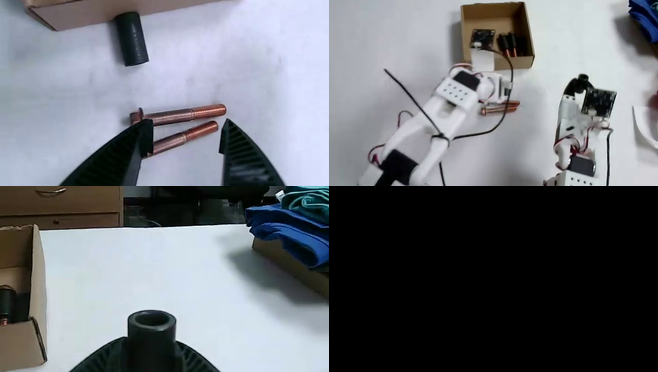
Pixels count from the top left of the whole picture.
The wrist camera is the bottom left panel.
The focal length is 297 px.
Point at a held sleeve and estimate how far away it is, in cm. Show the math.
Location: (150, 363)
Edge pixels: (128, 360), (177, 360)
Apparent span = 177 - 128 = 49 px
Real span ≈ 2.1 cm
Distance from the camera = focal length × real span / apparent span = 297 × 2.1 / 49 = 12.7 cm
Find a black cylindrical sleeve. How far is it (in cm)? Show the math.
Location: (151, 330)
Edge pixels: (127, 358), (173, 360)
Apparent span = √((173 - 127)² + (360 - 358)²) = 46 px
Real span ≈ 1.9 cm
Distance from the camera = focal length × real span / apparent span = 297 × 1.9 / 46 = 12.3 cm
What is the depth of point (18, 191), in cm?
95.0
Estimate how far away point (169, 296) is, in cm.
31.6
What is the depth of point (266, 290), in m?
0.330
